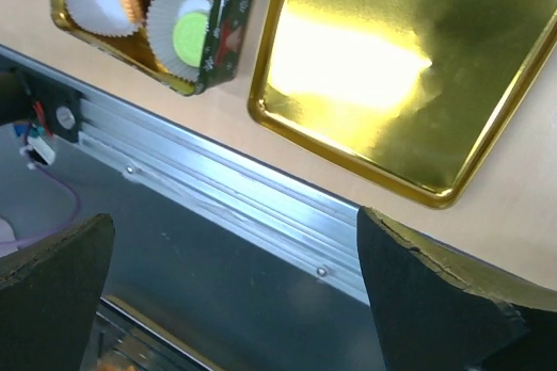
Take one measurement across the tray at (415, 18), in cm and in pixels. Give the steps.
True size ≈ 18.1 cm
Edge pixels: (269, 12), (531, 81)
Size in pixels = √((531 - 269)² + (81 - 12)²) = 271 px
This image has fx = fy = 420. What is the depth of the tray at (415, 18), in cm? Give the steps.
Distance from the camera = focal length · true size / size in pixels = 420 · 18.1 / 271 = 28.1 cm
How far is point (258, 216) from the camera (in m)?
0.408
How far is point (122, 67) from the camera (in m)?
0.430
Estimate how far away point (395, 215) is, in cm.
33.3
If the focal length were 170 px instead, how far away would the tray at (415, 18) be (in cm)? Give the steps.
Distance from the camera = focal length · true size / size in pixels = 170 · 18.1 / 271 = 11.4 cm
